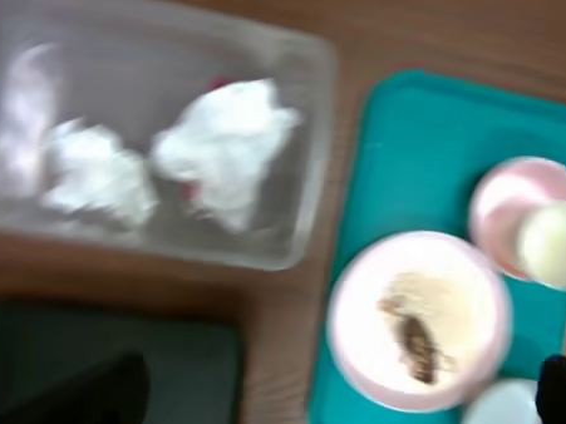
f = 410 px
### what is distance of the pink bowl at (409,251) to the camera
Approx. 16.6 in

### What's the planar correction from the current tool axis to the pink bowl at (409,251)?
2.6 in right; 5.4 in down

